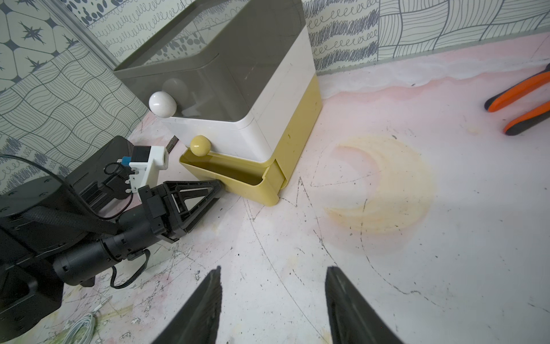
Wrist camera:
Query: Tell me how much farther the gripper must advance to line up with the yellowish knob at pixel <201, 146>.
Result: 193 millimeters
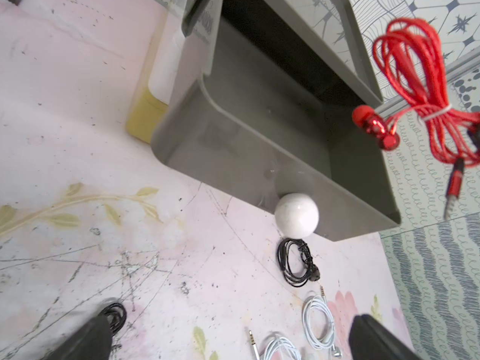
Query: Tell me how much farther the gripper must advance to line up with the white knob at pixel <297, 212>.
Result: 77 millimeters
